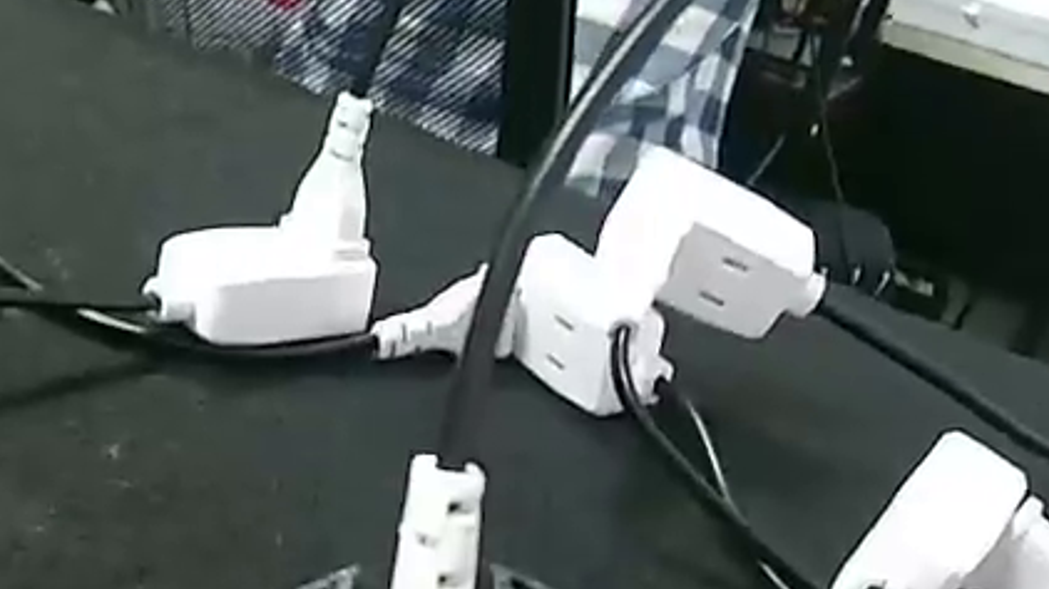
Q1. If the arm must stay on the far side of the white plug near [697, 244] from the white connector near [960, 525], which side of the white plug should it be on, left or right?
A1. Left.

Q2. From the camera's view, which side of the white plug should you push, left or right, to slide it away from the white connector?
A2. Right.

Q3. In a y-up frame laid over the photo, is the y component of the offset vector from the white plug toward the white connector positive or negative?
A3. Negative.

